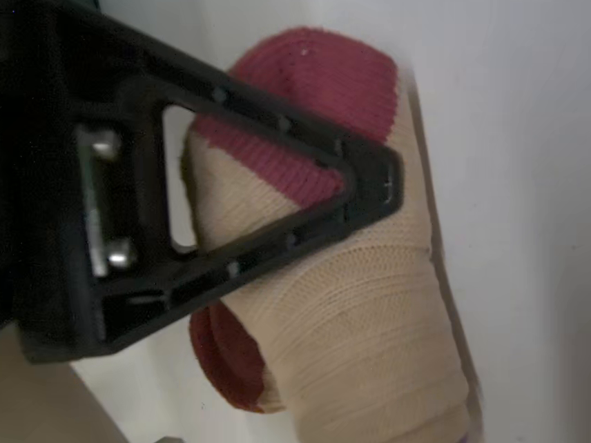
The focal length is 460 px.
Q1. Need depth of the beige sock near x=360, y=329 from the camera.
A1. 4.6 inches.

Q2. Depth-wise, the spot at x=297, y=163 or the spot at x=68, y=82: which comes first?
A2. The spot at x=68, y=82.

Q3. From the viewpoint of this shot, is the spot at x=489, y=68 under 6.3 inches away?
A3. Yep.

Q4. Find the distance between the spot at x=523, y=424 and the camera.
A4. 4.6 inches.

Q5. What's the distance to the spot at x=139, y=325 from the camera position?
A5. 4.2 inches.

